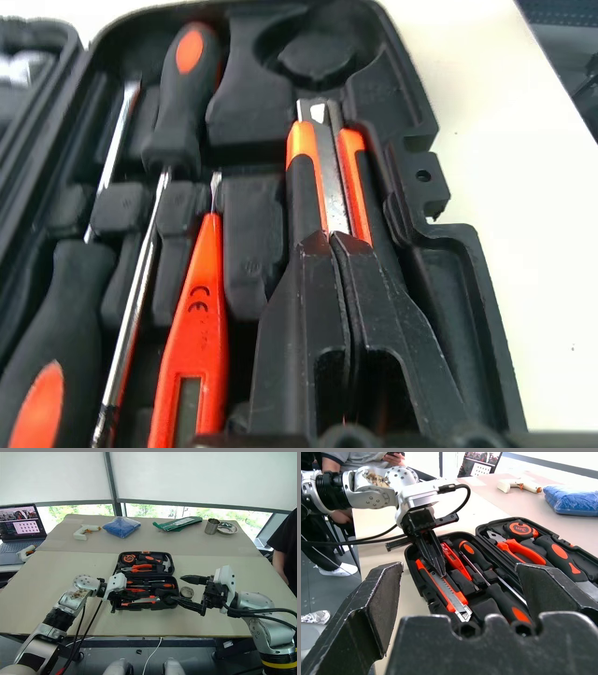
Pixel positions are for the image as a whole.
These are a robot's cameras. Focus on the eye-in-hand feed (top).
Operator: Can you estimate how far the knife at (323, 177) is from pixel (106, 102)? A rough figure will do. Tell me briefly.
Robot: Straight-line distance, pixel (106, 102) to the knife at (323, 177): 10cm.
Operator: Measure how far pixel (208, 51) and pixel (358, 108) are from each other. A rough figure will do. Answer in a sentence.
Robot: In the real scene, pixel (208, 51) and pixel (358, 108) are separated by 8cm, point to point.
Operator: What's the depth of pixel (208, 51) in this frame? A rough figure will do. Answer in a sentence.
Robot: The estimated depth of pixel (208, 51) from the camera is 16cm.
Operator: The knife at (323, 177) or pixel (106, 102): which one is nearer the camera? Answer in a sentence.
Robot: In this photo, of the knife at (323, 177) and pixel (106, 102), the one closer to the camera is the knife at (323, 177).
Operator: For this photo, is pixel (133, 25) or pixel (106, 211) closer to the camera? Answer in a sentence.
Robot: Out of pixel (133, 25) and pixel (106, 211), closest to the camera is pixel (106, 211).
